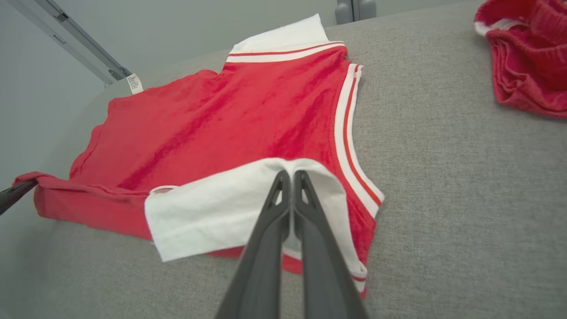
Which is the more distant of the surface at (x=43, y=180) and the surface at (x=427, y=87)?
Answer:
The surface at (x=43, y=180)
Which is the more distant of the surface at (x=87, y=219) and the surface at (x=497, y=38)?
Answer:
The surface at (x=87, y=219)
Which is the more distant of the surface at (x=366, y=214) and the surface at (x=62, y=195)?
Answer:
The surface at (x=62, y=195)
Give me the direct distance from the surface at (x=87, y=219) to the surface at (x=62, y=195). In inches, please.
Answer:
1.8 in
